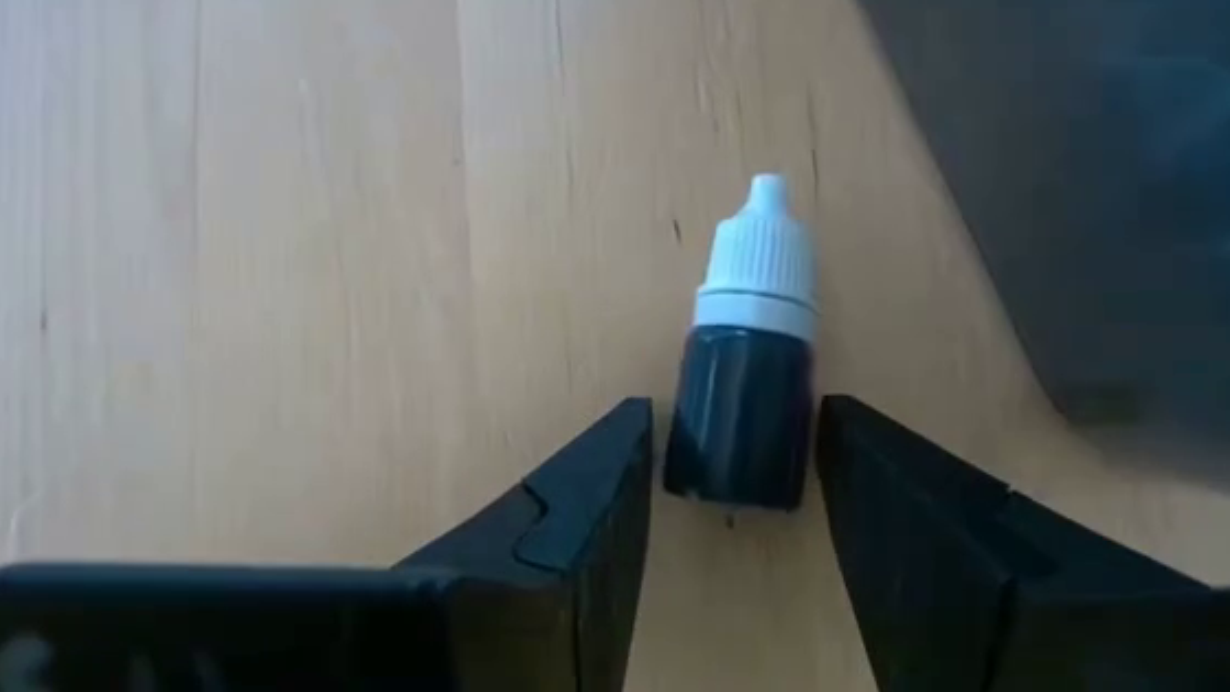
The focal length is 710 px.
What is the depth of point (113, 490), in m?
0.103
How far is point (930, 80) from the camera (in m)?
0.107
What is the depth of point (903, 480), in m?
0.075
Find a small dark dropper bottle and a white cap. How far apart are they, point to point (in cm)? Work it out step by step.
Small dark dropper bottle: pixel (736, 453), depth: about 9.1 cm
White cap: pixel (756, 291), depth: about 9.5 cm
Gap in the image plane: about 2.1 cm
Depth gap = 9.5 - 9.1 = 0.4 cm
Straight-line distance = sqrt(gap in the image plane^2 + depth gap^2) = sqrt(2.1^2 + 0.4^2) = 2.1 cm
